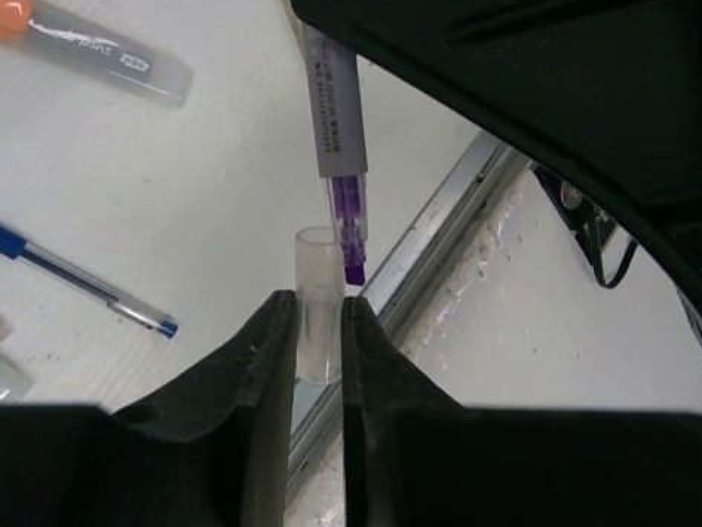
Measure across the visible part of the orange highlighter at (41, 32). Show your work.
Real size ≈ 2.2 cm
Edges: (32, 54), (53, 6)
Size in the image = √((53 - 32)² + (54 - 6)²) = 52 px
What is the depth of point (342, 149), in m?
0.123
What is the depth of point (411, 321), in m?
0.396
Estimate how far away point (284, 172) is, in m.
0.330
